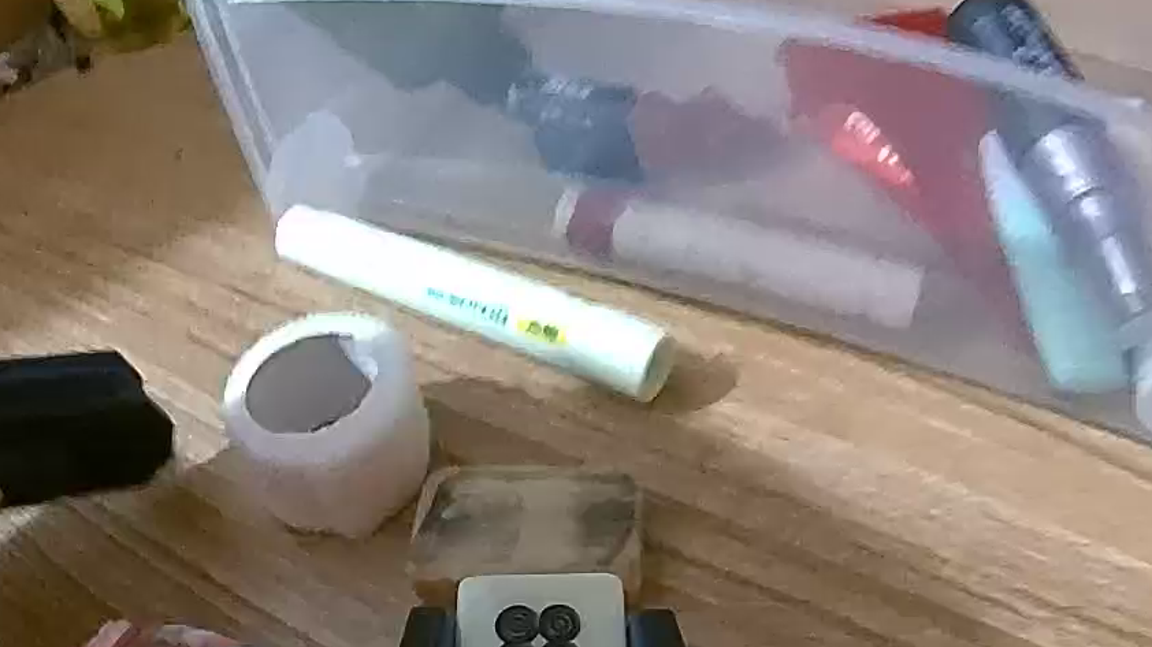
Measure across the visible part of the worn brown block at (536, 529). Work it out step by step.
Real size ≈ 4.0 cm
Edge pixels: (411, 535), (642, 525)
Size in the image = √((642 - 411)² + (535 - 525)²) = 231 px
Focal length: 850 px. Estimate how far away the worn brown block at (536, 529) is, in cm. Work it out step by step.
Depth = focal length × real size / size in the image = 850 × 4.0 / 231 = 14.7 cm
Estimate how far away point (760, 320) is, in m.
0.182
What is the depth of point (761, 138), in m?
0.143
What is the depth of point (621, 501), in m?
0.144
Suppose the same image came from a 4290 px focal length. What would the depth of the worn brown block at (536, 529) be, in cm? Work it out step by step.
Depth = focal length × real size / size in the image = 4290 × 4.0 / 231 = 74.3 cm
